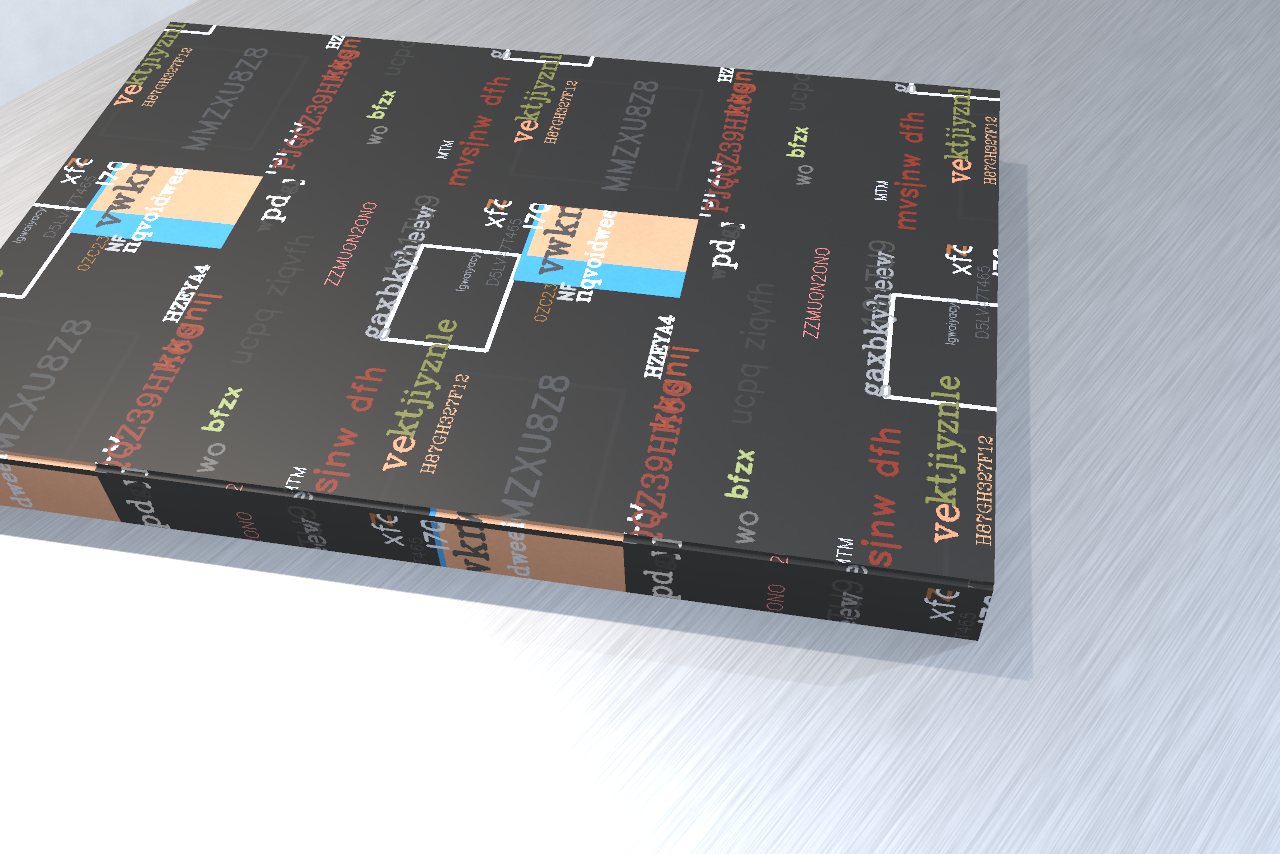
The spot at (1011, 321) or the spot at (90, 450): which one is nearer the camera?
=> spot at (90, 450)
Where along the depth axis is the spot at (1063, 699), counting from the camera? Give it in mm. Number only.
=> 229
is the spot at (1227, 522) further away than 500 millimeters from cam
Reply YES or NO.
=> NO
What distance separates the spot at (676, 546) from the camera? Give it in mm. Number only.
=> 233
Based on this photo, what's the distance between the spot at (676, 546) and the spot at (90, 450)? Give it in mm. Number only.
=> 111
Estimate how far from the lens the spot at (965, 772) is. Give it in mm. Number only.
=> 220
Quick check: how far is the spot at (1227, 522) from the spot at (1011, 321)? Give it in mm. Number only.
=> 63
